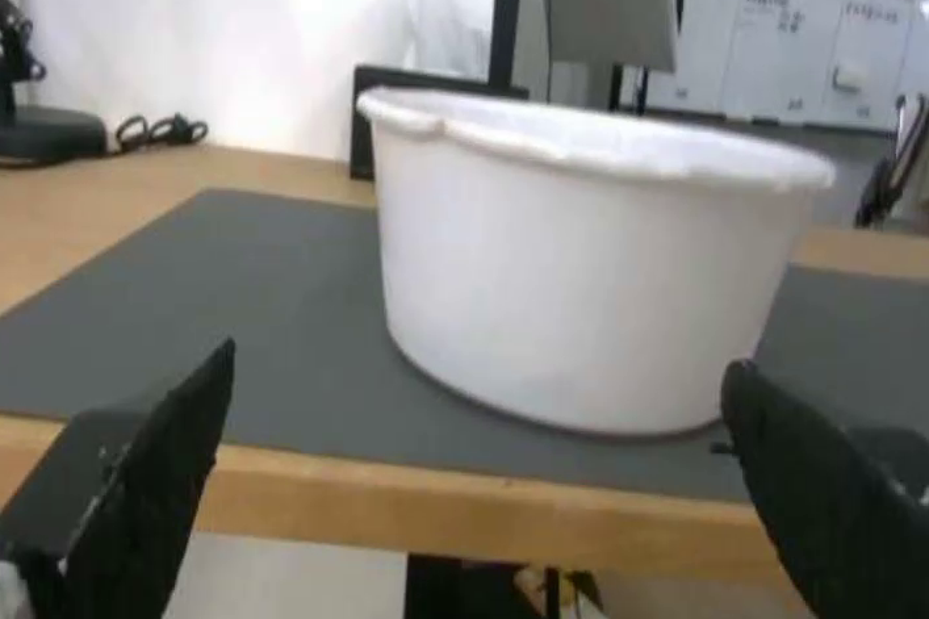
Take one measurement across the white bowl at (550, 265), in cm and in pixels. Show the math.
True span: about 18.4 cm
Edge pixels: (381, 243), (773, 296)
Apparent span = sqrt((773 - 381)^2 + (296 - 243)^2) = 396 px
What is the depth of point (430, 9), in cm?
75.2
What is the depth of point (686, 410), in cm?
30.6
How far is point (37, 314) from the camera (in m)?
0.344
